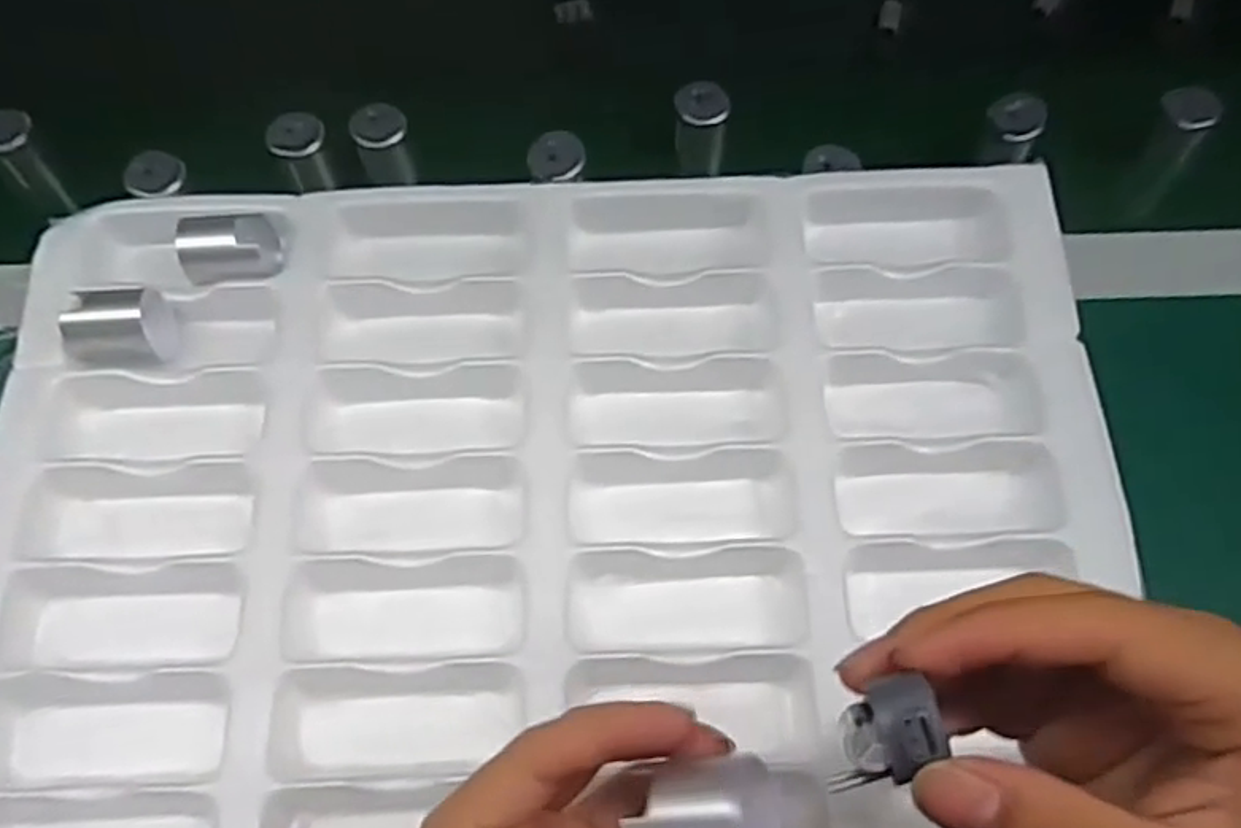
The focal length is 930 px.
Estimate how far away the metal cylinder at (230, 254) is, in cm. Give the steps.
Edges: (175, 253), (282, 241)
Actual span: about 4.8 cm
Span in the image = sqrt((282 - 175)^2 + (253 - 241)^2) = 108 px
Depth = focal length * actual span / span in the image = 930 * 4.8 / 108 = 41.3 cm
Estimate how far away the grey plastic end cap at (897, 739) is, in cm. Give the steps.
Edges: (841, 733), (951, 733)
Actual span: about 2.5 cm
Span in the image = 951 - 841 = 110 px
Depth = focal length * actual span / span in the image = 930 * 2.5 / 110 = 21.1 cm
